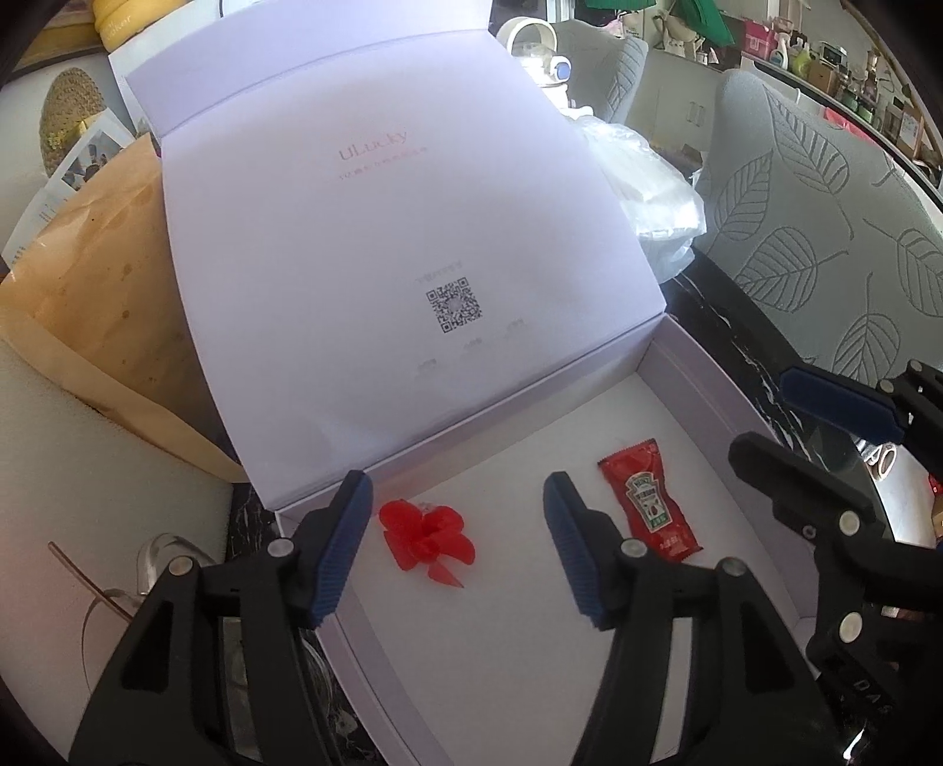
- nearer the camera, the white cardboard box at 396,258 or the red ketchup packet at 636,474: white cardboard box
